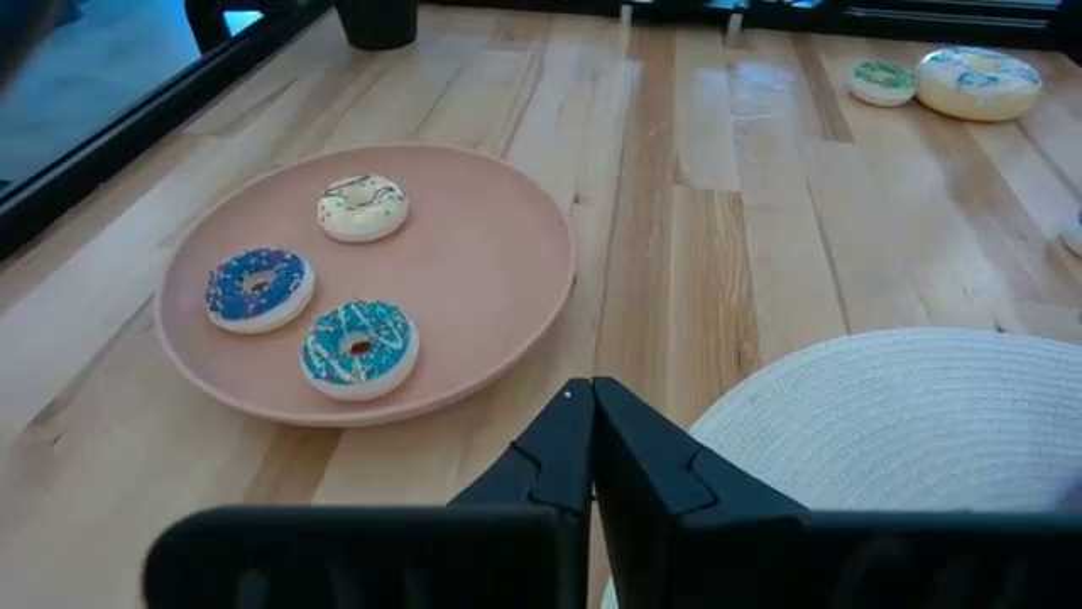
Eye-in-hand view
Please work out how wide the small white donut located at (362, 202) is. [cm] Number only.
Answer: 4.8
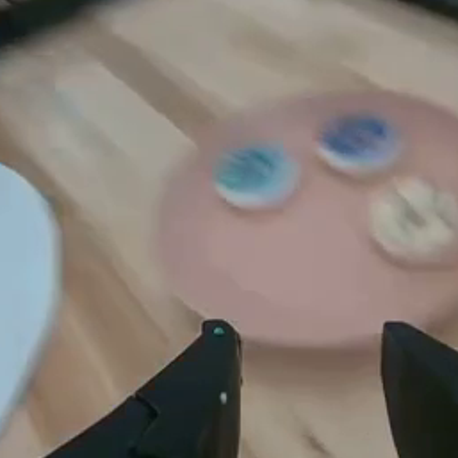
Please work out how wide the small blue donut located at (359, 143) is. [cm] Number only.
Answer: 4.9
